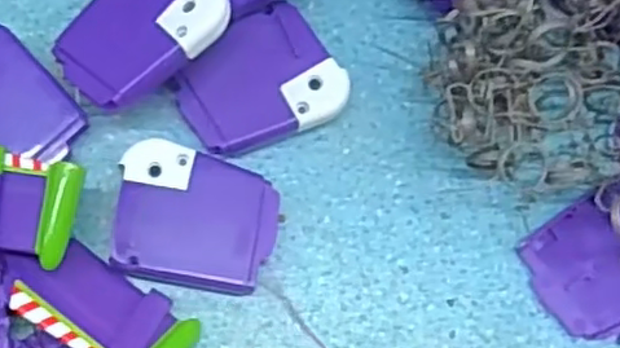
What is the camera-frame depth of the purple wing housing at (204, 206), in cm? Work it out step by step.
Opposite edges: (115, 203), (278, 234)
True span across the line of sight ≈ 6.3 cm
Apparent span = √((278 − 115)² + (234 − 203)²) = 166 px
Focal length ≈ 800 px
Depth = focal length × true span ÷ apparent span = 800 × 6.3 ÷ 166 = 30.4 cm
